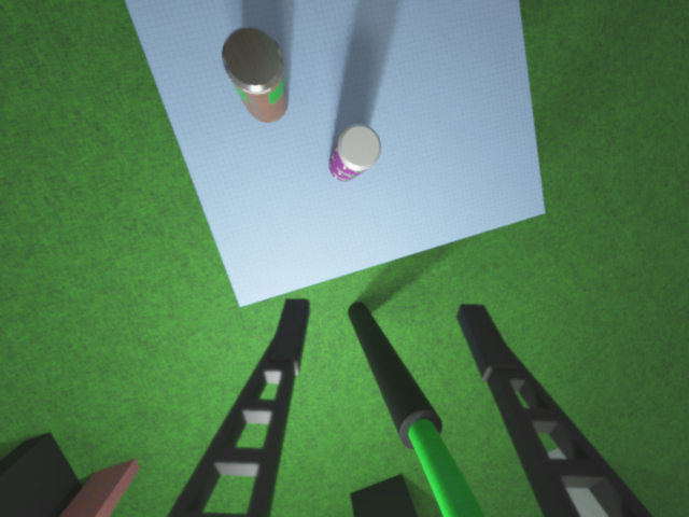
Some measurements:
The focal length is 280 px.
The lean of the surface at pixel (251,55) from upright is 90°.
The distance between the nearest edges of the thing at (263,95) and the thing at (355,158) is 9.2 centimetres.
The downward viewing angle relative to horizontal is 77°.
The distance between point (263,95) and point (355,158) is 13.3 centimetres.
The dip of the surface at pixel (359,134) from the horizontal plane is 0°.
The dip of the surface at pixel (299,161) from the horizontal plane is 0°.
